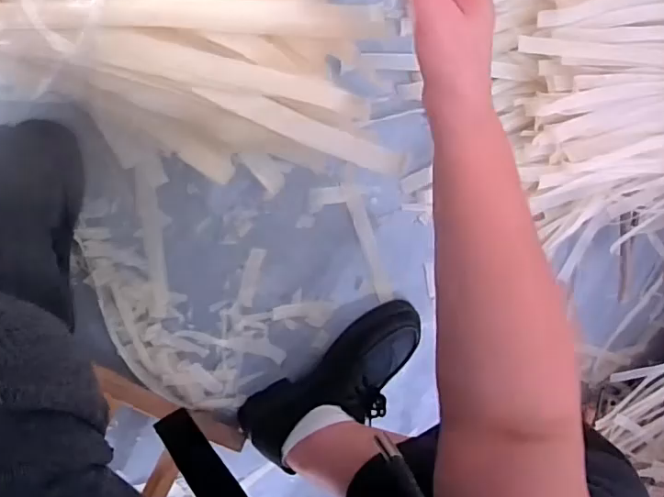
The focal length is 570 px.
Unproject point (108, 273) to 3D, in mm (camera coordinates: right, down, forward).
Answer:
(-223, 28, 536)

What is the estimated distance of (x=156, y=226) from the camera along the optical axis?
53.1 cm

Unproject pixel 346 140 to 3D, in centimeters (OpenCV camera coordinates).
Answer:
(1.1, -7.2, 38.5)

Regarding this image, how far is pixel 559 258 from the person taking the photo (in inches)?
33.00

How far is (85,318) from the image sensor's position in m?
0.55

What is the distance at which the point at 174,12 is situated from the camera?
322mm

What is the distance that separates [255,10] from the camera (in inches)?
13.92

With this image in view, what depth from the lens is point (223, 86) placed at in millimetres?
349

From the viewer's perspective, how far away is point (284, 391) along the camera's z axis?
677mm

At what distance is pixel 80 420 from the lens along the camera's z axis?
0.18 metres

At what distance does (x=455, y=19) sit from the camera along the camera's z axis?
1.067 ft
